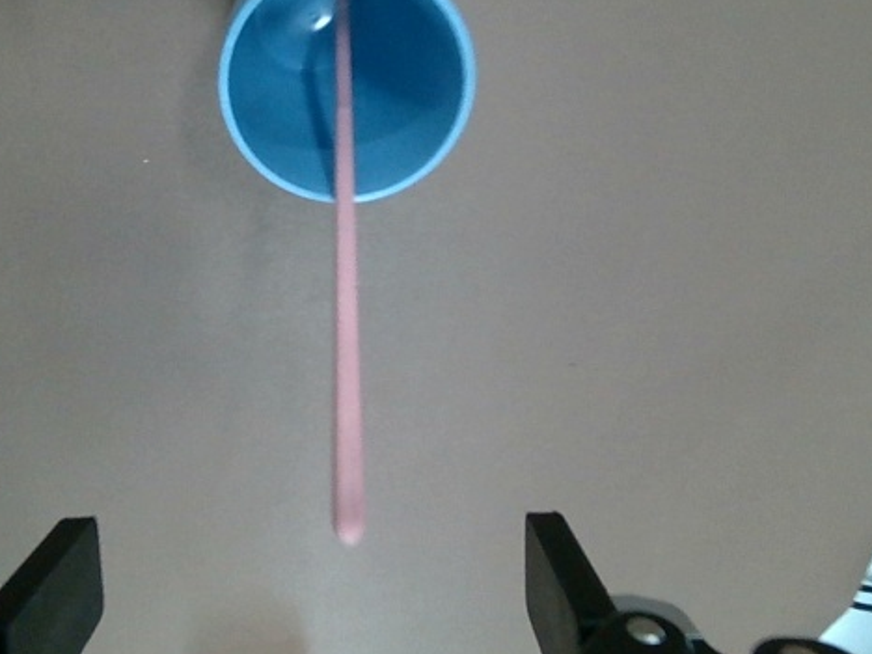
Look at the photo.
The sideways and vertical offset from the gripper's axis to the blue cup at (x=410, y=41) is 30 mm to the right and 128 mm up.
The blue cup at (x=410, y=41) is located 179 mm from the end effector's fingertips.
